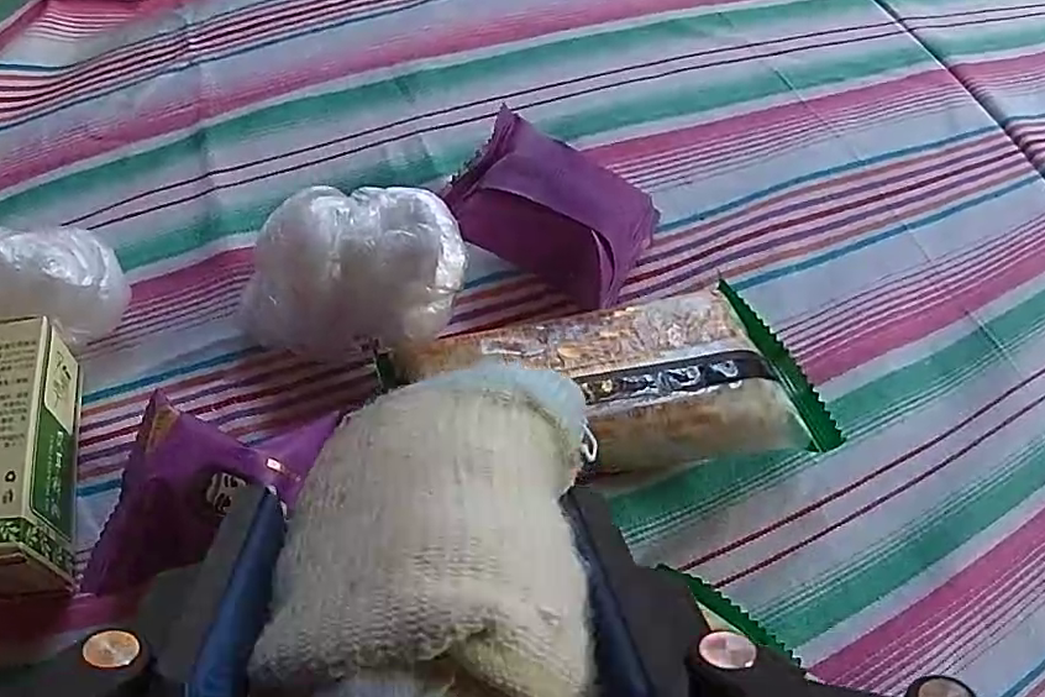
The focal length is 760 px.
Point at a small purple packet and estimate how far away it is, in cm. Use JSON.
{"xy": [531, 200], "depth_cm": 20.7}
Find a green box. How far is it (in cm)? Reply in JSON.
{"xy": [3, 490], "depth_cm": 16.5}
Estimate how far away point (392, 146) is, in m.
0.268
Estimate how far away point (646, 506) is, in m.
0.183
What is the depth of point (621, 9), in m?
0.310
